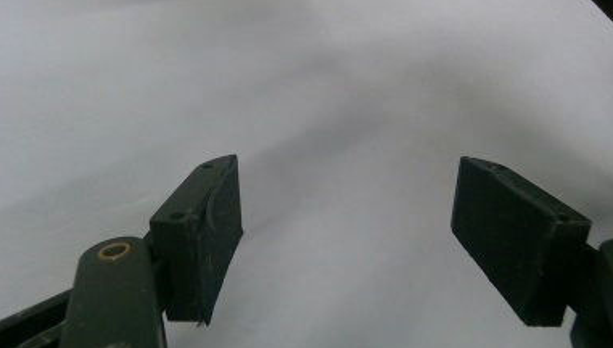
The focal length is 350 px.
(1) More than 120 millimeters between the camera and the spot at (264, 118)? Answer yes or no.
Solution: Yes
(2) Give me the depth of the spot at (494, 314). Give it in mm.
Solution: 179 millimeters
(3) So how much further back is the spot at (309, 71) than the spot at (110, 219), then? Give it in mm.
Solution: 68 millimeters
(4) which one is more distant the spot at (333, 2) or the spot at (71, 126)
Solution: The spot at (333, 2)
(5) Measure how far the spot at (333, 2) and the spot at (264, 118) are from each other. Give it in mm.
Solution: 112 millimeters
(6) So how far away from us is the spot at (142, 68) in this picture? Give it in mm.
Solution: 163 millimeters
